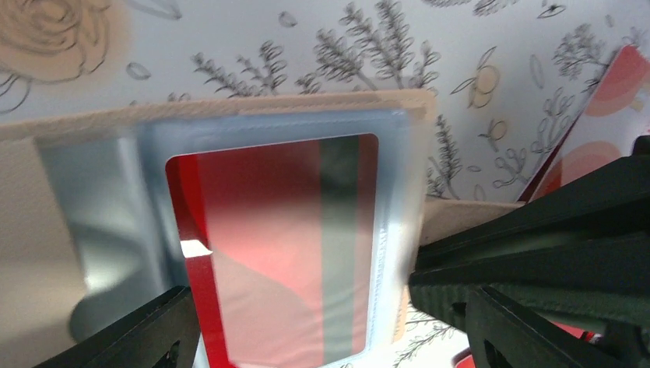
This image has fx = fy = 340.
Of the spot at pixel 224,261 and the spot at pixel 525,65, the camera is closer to the spot at pixel 224,261.
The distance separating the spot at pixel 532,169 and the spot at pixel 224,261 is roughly 0.122 m.
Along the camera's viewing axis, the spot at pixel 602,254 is 0.085 m out.
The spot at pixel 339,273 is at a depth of 0.108 m.
